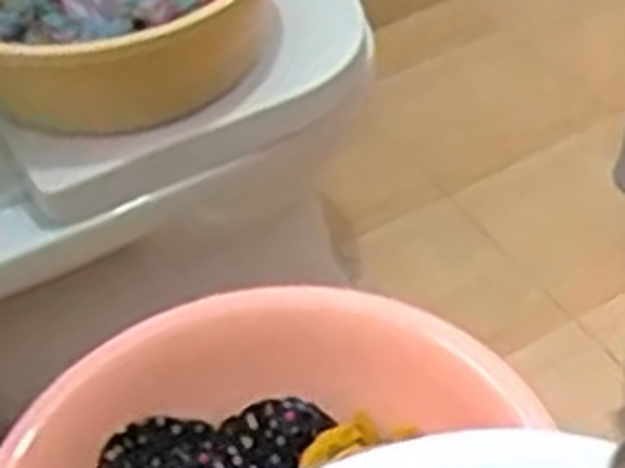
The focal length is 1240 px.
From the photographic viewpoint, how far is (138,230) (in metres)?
1.305

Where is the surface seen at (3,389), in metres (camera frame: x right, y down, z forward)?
(-0.359, 0.182, 1.494)

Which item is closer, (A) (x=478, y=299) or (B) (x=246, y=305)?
(B) (x=246, y=305)

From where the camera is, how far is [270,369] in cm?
94.9

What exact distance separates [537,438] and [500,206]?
135.5 cm

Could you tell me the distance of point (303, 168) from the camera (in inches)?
55.20

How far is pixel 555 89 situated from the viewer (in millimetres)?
1862

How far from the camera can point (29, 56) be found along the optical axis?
1098mm

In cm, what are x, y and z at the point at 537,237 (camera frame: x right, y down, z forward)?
(31.5, 0.4, 171.5)

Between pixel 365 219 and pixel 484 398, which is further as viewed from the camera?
pixel 365 219

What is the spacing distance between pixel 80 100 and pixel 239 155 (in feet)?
0.567

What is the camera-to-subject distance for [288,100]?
4.136 ft

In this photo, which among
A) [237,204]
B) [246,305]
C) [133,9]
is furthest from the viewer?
[237,204]

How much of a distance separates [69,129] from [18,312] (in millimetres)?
291

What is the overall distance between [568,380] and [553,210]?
0.352 metres

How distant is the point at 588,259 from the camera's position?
5.543ft

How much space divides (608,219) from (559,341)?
0.986ft

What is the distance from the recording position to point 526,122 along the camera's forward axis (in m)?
1.832

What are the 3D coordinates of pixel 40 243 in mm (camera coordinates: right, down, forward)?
(-260, 10, 1228)

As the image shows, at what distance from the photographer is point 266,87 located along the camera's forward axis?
1255 mm

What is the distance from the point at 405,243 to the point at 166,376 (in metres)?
0.838

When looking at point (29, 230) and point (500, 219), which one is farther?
point (500, 219)

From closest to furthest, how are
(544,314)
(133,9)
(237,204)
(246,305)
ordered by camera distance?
(246,305)
(133,9)
(237,204)
(544,314)
